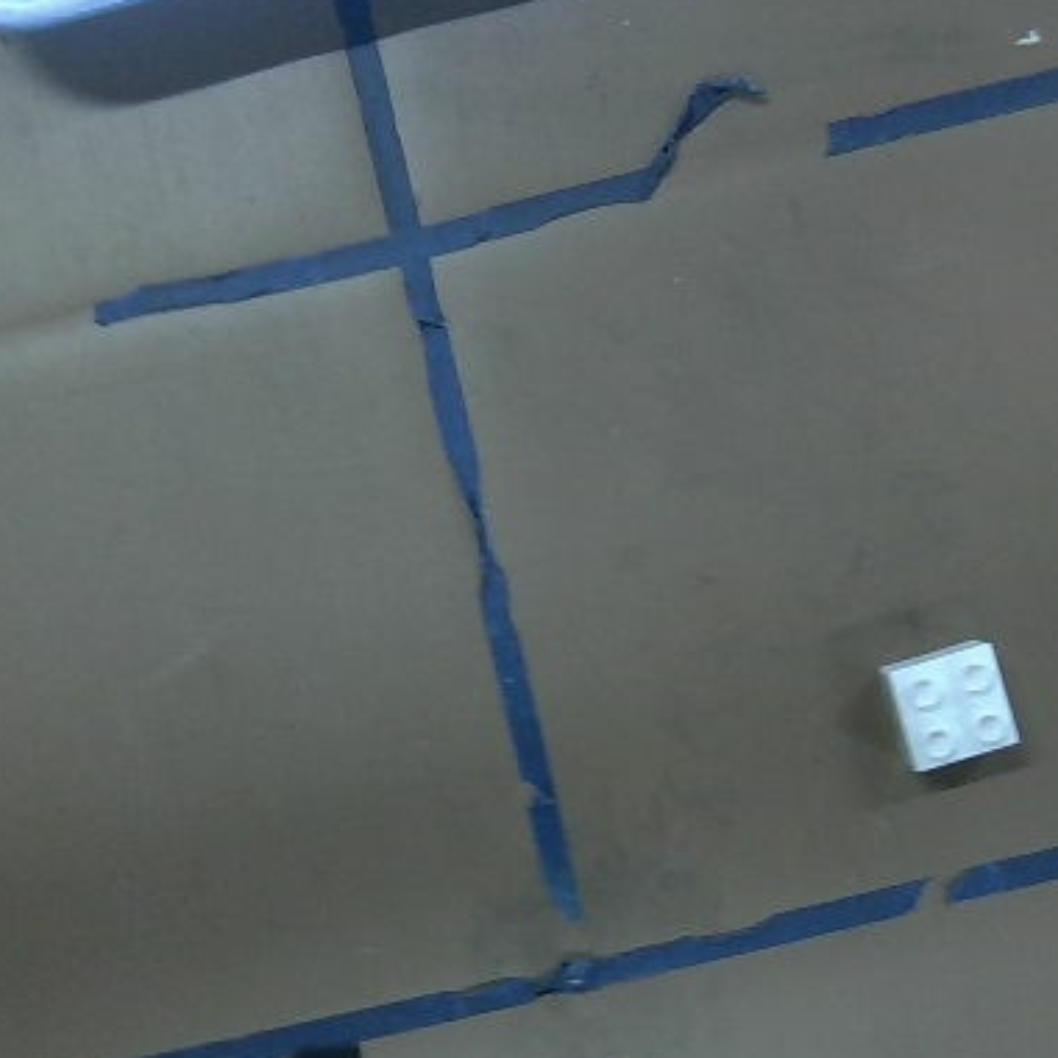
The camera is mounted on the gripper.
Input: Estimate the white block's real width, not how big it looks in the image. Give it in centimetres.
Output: 3.2 centimeters
